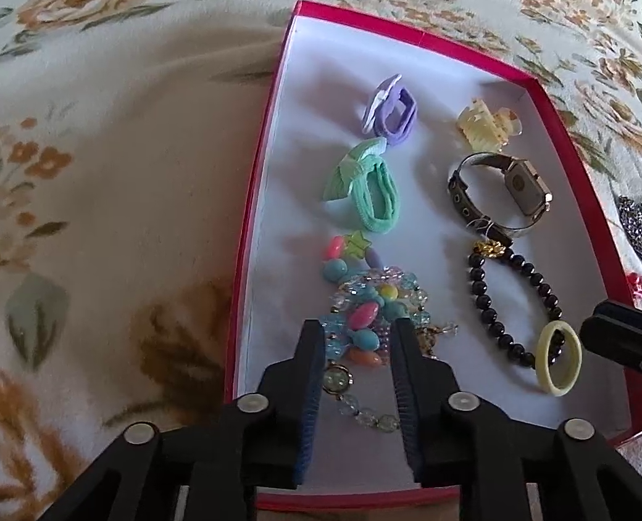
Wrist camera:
[request] What distance is the spot at pixel (127, 123) from the camera at? Answer in metres. A rough figure will do.
[reply] 0.20 metres.
[request] Length of the straight line joining the spot at pixel (291, 78) and the spot at pixel (308, 102)? Answer in metres. A rough figure will do.
[reply] 0.02 metres.
[request] is the camera less than 0.089 metres away from the spot at pixel (483, 201)
Answer yes or no.
[reply] No.
[request] Now determine: the spot at pixel (518, 311) or the spot at pixel (291, 78), which is farther from the camera?
[reply] The spot at pixel (291, 78).
[request] Who is nearer to the camera, the spot at pixel (85, 431) or the spot at pixel (308, 102)?
[reply] The spot at pixel (85, 431).
[request] How far from the camera would you say the spot at pixel (63, 417) is? Answer in metres. A rough figure will do.
[reply] 0.13 metres.
